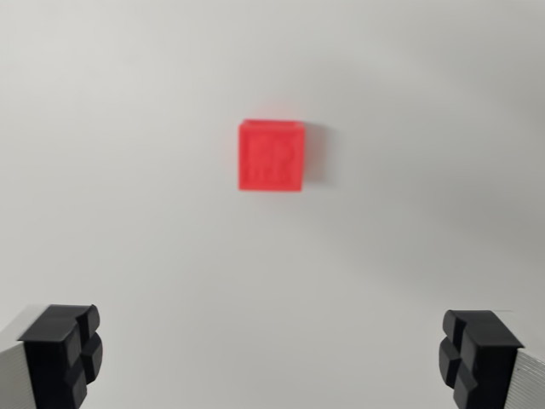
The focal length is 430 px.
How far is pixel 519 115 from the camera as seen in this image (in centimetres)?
39.6

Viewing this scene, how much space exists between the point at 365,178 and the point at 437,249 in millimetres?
104

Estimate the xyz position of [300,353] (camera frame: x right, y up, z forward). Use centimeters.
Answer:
(2.2, -15.7, 46.2)

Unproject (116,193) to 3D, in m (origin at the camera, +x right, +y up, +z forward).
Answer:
(-0.156, 0.012, 0.414)

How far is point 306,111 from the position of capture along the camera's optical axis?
0.394 metres

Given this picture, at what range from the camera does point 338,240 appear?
428 mm

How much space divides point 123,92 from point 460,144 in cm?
31.2

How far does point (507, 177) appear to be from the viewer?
41.2 centimetres

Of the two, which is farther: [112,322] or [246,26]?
[112,322]

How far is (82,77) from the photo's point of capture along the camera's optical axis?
385mm

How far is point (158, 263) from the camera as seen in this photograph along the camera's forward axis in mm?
434

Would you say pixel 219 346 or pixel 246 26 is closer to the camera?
pixel 246 26

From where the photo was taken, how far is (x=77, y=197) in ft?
1.361

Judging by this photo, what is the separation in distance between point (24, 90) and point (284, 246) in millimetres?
277

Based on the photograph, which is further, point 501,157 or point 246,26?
point 501,157

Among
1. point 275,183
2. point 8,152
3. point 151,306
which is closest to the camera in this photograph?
point 275,183

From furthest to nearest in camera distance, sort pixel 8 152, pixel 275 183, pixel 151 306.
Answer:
pixel 151 306, pixel 8 152, pixel 275 183

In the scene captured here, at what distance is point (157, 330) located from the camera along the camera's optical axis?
0.455 meters

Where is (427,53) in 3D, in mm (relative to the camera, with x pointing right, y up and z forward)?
(130, 134, 381)

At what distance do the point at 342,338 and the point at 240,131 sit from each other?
24.9 cm

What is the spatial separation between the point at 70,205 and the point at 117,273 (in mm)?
80

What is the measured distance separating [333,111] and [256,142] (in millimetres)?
88

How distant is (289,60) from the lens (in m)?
0.382
